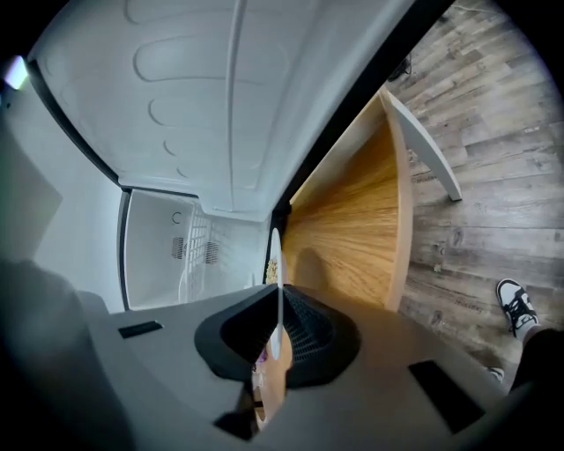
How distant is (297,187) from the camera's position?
9.11 inches

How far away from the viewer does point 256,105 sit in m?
0.10

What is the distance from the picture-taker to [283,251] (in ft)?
1.20

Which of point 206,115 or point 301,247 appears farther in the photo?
point 301,247

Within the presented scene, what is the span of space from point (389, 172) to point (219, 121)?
0.573 feet

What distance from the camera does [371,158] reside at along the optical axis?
0.384 feet

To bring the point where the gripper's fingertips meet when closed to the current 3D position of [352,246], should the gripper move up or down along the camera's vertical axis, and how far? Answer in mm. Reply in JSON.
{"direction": "up", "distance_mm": 27}

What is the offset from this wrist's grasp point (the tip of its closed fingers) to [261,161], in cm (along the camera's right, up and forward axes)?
(-2.3, 13.9, 7.4)

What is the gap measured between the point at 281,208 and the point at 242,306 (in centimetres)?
28.2

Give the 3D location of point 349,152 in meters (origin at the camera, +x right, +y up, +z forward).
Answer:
(0.089, 0.090, 0.153)

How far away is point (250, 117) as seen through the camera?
0.11 m

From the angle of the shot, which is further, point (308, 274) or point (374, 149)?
point (308, 274)

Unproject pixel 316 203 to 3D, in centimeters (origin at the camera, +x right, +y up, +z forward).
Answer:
(6.0, 3.0, 22.4)

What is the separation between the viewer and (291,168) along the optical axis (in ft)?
0.38

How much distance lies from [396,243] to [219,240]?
55.1 cm

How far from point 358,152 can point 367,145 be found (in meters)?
0.01

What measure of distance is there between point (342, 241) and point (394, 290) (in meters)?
0.08

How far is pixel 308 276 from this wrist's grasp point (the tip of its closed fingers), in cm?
11.7

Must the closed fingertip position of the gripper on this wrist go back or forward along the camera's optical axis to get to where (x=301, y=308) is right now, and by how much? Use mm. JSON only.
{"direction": "back", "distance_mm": 27}

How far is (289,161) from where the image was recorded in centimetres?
11.5

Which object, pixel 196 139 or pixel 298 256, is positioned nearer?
pixel 196 139

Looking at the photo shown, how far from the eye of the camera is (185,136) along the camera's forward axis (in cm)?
12.9

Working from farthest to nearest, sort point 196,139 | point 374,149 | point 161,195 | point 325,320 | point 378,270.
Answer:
point 161,195, point 196,139, point 374,149, point 378,270, point 325,320

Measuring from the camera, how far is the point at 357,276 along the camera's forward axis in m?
0.11

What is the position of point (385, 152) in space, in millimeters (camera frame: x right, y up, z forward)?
(99, 65, 100)

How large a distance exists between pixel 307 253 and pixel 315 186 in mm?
121

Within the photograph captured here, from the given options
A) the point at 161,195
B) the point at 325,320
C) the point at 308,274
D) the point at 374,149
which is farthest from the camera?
the point at 161,195
